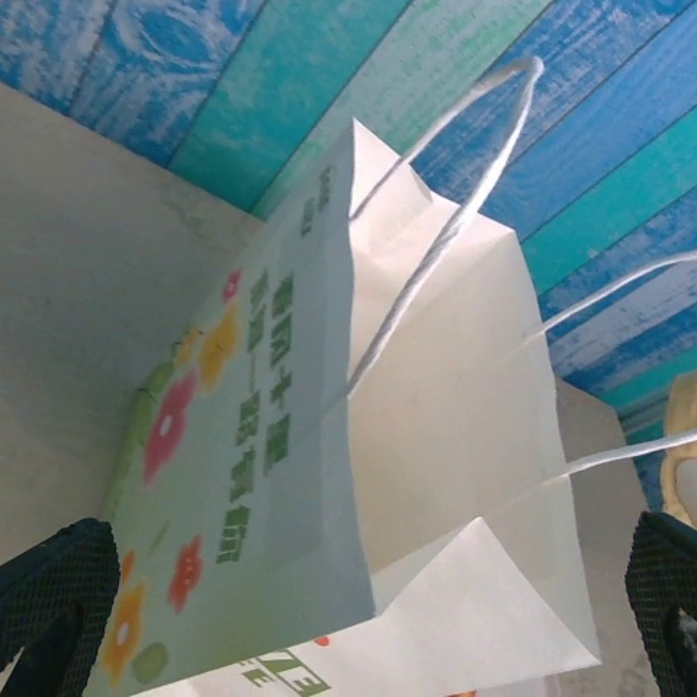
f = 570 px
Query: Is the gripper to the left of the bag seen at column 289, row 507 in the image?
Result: no
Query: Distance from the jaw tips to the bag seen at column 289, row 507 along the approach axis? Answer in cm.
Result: 6.2
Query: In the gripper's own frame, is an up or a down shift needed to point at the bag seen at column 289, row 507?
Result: down
